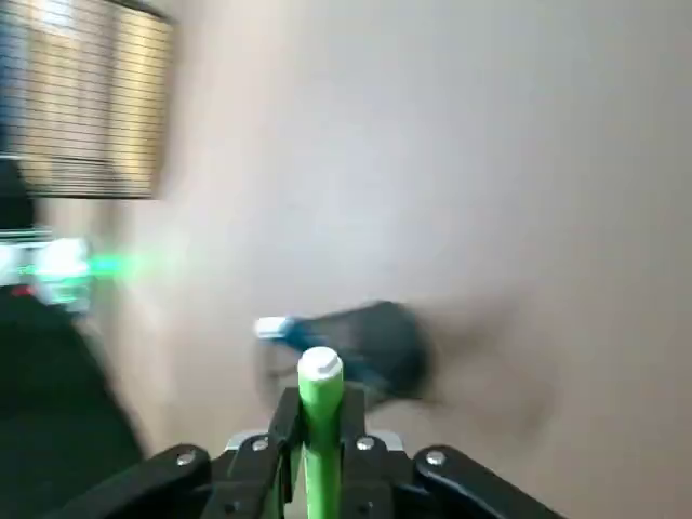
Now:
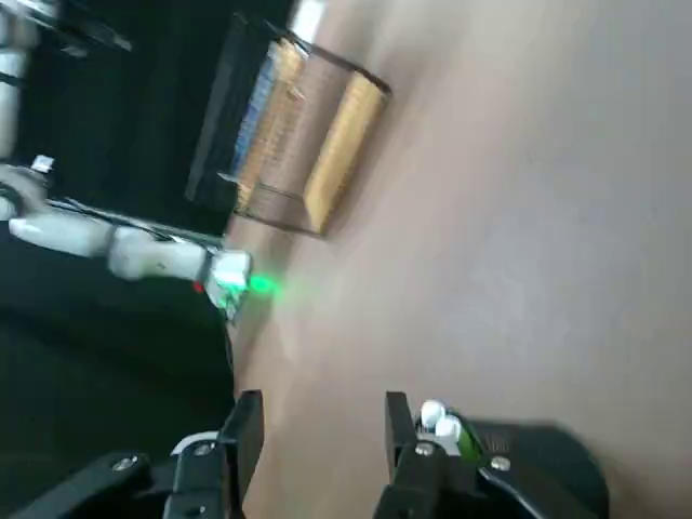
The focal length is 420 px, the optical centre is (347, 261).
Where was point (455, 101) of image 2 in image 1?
[236, 25]
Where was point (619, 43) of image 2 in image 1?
out of view
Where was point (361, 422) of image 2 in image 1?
[240, 358]
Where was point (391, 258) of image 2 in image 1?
[222, 199]
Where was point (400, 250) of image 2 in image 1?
[227, 189]
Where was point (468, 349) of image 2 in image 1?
[307, 261]
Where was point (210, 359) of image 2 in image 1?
[73, 359]
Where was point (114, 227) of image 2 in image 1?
out of view
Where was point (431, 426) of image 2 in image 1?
[273, 333]
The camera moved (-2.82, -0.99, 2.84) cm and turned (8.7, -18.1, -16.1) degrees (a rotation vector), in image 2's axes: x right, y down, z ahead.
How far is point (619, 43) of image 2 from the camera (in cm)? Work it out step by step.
In image 1: out of view, so can't triangulate
Estimated depth ≈ 31.8 cm
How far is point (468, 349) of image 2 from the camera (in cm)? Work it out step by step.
In image 1: (307, 261)
Lens distortion: small
Corrected for the turn = (307, 261) rotated by (-8.7, 18.1, 16.1) degrees = (432, 333)
Parallax in x = 432 − 468 = -36 px
Pixels from centre = 432 − 347 = 85 px
Depth = (focal length × move right − pixels from centre × move ahead) / parallax = (420 × (-2.82) − 85 × 2.84) / (-36) = (-1184.4 − 241.4) / (-36) = -1425.8 / (-36) = 39.6 cm
